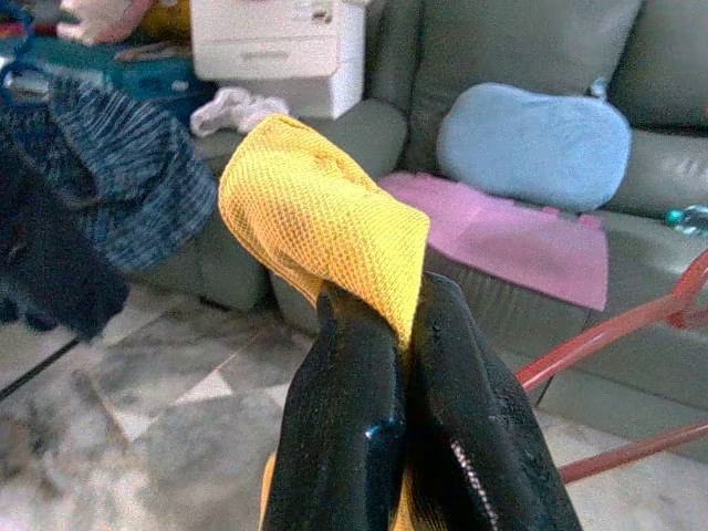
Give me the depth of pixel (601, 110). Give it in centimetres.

106.7 cm.

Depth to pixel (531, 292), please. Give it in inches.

34.1 in.

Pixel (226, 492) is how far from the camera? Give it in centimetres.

89.1 cm.

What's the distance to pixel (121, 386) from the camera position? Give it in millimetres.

1089 mm.

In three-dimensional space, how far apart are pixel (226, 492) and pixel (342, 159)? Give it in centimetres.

96.2 cm.

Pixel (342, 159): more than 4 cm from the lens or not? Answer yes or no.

Yes.

